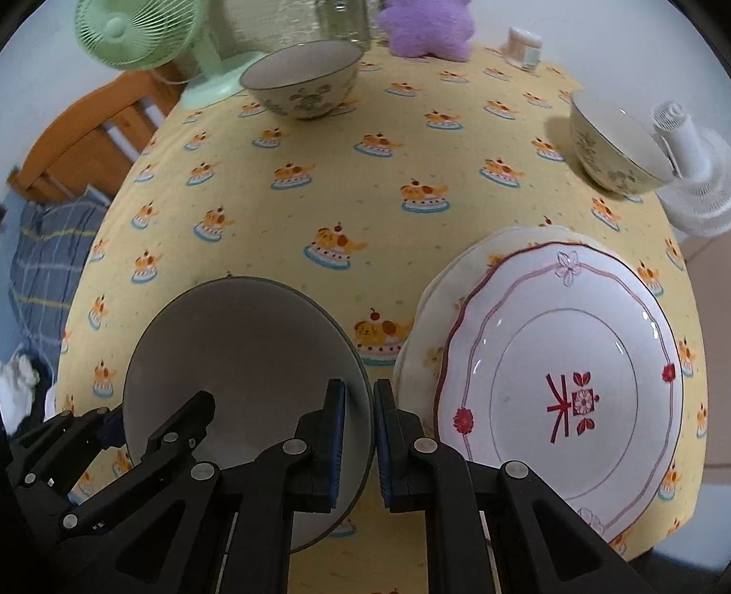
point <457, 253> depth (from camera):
19.7cm.
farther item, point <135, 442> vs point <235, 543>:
Point <135, 442>.
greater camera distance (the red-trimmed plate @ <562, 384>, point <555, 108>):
Point <555, 108>.
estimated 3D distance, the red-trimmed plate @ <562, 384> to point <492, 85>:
36.2cm.
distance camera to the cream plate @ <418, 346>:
13.6cm.
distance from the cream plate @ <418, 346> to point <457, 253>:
9.0cm.
